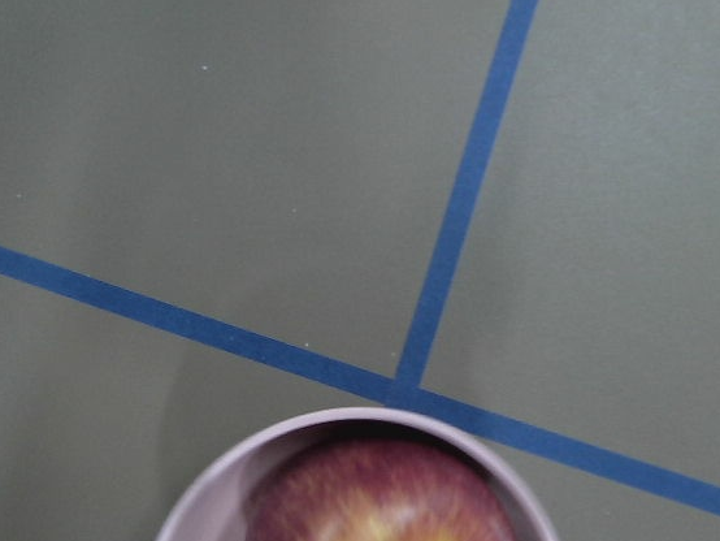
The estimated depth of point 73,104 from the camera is 23 centimeters.
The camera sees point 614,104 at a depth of 23 centimeters.
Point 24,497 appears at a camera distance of 22 centimeters.
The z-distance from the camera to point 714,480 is 22 centimeters.
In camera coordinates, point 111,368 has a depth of 23 centimeters.
